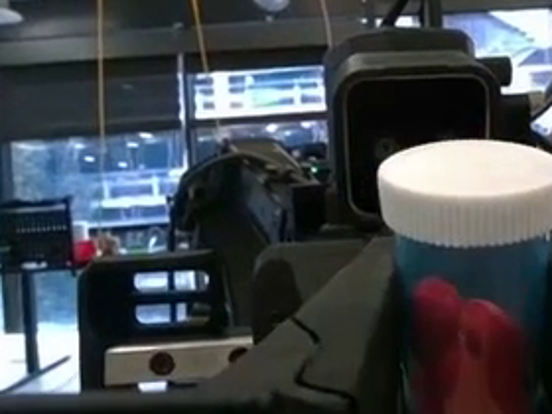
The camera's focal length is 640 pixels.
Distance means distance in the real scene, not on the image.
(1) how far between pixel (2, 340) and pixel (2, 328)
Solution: 0.08 m
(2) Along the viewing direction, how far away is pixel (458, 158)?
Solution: 0.09 m
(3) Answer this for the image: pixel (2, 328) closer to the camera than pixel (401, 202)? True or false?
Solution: false
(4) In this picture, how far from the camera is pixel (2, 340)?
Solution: 4.70 m
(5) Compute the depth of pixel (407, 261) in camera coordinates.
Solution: 0.09 m
